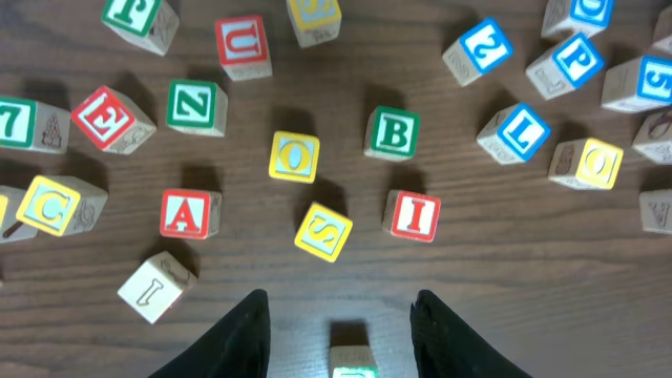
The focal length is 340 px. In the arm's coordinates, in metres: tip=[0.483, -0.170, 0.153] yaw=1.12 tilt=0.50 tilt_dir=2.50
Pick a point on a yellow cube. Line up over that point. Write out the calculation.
Yellow cube: at (322, 234)
Going straight down, the gripper lands at: (316, 247)
Error right in the image ≈ 0.004 m
Error up in the image ≈ 0.008 m
Image right, in the arm's axes = (cos(yaw), sin(yaw)) = (cos(1.12), sin(1.12)) = (0.436, 0.900)
Image up, in the arm's axes = (-sin(yaw), cos(yaw)) = (-0.900, 0.436)
Move = error right × image right + error up × image up = 0.004 × (0.436, 0.900) + 0.008 × (-0.900, 0.436) = (-0.005, 0.007) m
Target = tip + move = (0.483, -0.170) + (-0.005, 0.007) = (0.478, -0.163) m
Length of the move = √((-0.005)² + 0.007²) = 0.009 m
Lined up to begin with (within 0.02 m)? 0.009 < 0.02, so yes
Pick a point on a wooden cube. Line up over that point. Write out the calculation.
Wooden cube: at (162, 279)
Going straight down, the gripper lands at: (316, 247)
Error right in the image ≈ -0.096 m
Error up in the image ≈ -0.021 m
Image right, in the arm's axes = (cos(yaw), sin(yaw)) = (cos(1.12), sin(1.12)) = (0.436, 0.900)
Image up, in the arm's axes = (-sin(yaw), cos(yaw)) = (-0.900, 0.436)
Move = error right × image right + error up × image up = -0.096 × (0.436, 0.900) + (-0.021) × (-0.900, 0.436) = (-0.023, -0.096) m
Target = tip + move = (0.483, -0.170) + (-0.023, -0.096) = (0.460, -0.266) m
Length of the move = √((-0.023)² + (-0.096)²) = 0.099 m
Lined up to begin with (within 0.02 m)? 0.099 ≥ 0.02, so no
